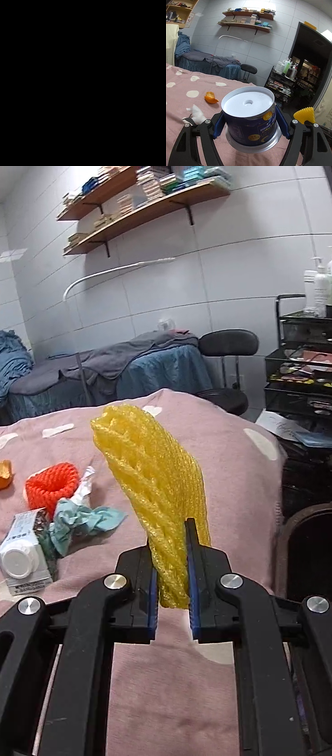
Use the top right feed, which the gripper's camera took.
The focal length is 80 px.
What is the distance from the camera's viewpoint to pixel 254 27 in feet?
3.959

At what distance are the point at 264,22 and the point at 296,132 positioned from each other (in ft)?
4.965

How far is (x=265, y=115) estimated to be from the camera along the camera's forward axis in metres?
0.073

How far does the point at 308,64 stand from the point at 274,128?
15.495ft

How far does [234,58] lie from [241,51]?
26.2 centimetres

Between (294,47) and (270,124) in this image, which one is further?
(294,47)

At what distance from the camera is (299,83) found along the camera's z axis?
3.582 meters

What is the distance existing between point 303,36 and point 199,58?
219.9cm

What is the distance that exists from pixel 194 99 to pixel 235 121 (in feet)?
1.017

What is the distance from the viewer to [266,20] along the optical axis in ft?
3.829

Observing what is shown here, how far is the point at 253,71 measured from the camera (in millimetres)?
1378

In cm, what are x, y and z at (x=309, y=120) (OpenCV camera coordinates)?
(20.2, 12.6, 18.5)

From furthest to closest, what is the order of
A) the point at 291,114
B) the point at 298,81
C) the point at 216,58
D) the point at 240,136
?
the point at 298,81 → the point at 291,114 → the point at 216,58 → the point at 240,136

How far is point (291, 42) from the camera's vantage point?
1144 millimetres

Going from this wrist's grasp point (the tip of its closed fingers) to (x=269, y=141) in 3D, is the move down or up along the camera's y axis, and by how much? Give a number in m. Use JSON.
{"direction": "down", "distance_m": 0.039}

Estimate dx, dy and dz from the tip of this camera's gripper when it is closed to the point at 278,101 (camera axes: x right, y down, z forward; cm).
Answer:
(37.7, 20.0, 82.2)

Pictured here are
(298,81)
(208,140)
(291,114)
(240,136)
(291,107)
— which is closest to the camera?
(208,140)

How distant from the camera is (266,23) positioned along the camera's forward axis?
1.056 m

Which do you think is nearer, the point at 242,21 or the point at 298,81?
the point at 242,21

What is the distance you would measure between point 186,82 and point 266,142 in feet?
1.694

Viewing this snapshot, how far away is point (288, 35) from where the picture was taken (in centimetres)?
112.1

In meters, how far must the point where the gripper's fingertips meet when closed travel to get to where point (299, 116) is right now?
0.208

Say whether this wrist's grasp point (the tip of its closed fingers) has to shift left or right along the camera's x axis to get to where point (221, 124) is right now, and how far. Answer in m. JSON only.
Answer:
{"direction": "left", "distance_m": 0.038}

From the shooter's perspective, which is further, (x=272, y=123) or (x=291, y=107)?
(x=291, y=107)

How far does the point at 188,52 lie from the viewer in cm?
128.4

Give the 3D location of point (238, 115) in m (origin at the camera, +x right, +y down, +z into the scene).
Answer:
(-0.010, 0.032, 0.072)

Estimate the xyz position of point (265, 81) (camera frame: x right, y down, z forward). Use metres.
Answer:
(0.309, -0.031, 1.476)
